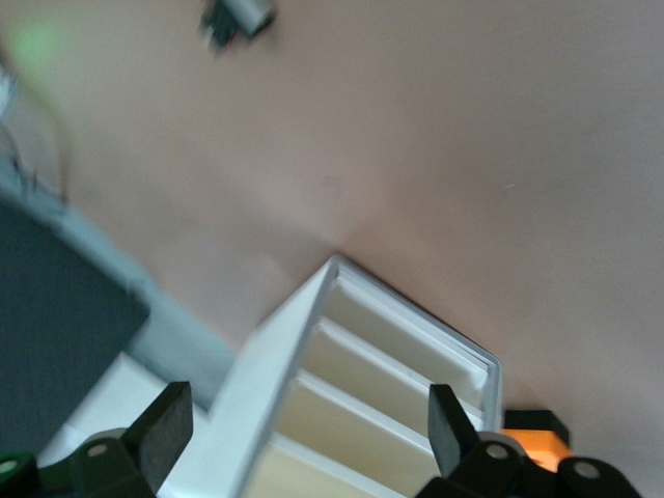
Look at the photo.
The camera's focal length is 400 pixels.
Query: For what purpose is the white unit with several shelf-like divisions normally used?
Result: Storing or displaying items
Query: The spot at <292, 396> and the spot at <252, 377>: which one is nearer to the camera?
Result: The spot at <292, 396>.
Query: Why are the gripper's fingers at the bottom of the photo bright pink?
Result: They are black, not bright pink.
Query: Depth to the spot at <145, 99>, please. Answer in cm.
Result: Approx. 43.3 centimeters.
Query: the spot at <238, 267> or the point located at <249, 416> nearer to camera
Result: The point located at <249, 416>.
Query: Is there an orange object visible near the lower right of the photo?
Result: Yes, there is.
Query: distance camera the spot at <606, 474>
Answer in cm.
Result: Approx. 9.4 centimeters.
